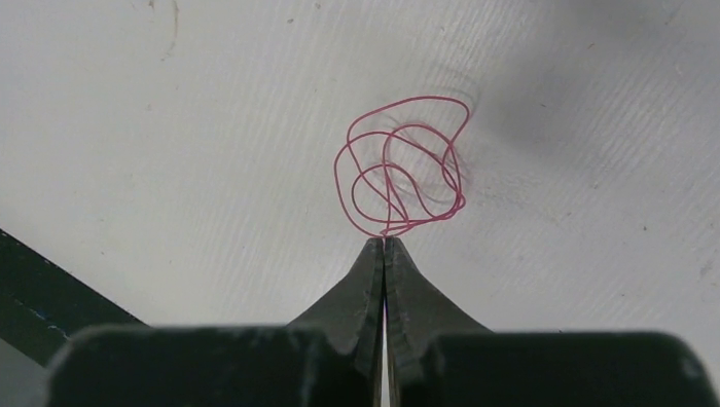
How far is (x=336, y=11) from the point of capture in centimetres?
21.3

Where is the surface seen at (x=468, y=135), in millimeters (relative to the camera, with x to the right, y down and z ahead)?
(53, -33, 211)

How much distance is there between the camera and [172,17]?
9.73 inches

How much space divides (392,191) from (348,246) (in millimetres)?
46

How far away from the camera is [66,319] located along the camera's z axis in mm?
394

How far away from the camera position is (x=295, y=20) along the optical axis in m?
0.22

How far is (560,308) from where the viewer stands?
226 mm

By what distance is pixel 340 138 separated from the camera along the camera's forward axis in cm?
23.6

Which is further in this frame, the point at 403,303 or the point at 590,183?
the point at 590,183

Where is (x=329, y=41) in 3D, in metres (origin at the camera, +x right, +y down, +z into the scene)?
(-0.015, -0.080, 0.219)

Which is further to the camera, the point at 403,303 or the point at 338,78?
the point at 338,78

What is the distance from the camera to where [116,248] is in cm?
33.6

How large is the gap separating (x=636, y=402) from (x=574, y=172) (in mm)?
190

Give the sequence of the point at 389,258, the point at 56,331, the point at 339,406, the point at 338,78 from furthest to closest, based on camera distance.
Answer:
the point at 56,331 > the point at 338,78 > the point at 389,258 > the point at 339,406

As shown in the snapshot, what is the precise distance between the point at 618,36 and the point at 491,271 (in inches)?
4.96

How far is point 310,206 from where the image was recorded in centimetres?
25.9

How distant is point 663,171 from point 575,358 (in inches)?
7.67
